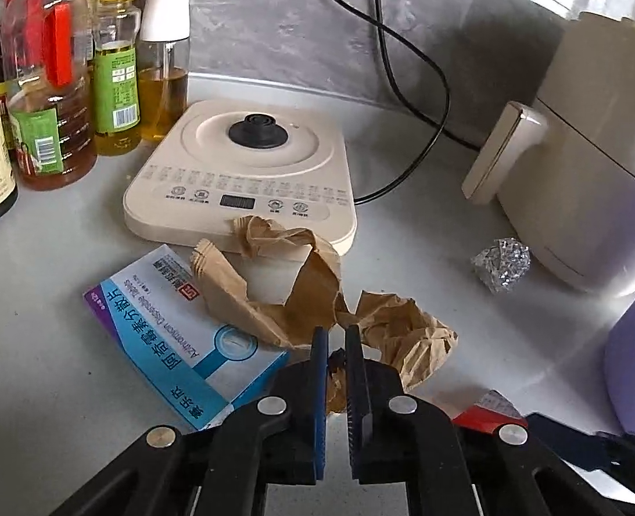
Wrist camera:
1. Looking at this photo, what's the depth of the spot at pixel [111, 117] (inches)? Round it. Digits only.
11
2. Tell me how far into the scene the spot at pixel [318, 457] sits, measured from the camera. I need it in inches. Round it. Digits only.
3
3. whether the spot at pixel [266, 149] is farther from the viewer than the spot at pixel [237, 336]
Reply YES or NO.
YES
4. How much is the distance from the spot at pixel [251, 54] to the spot at pixel [318, 457] (inches)? Round it. Digits only.
16
5. Distance of the spot at pixel [171, 50] from the lens (inches)? Round it. Digits only.
11
6. So how far away from us is the spot at pixel [251, 54] in this picture (inches)? Round it. Digits only.
14
7. Quick one: depth of the spot at pixel [448, 80] (inches)? Round it. Digits only.
15
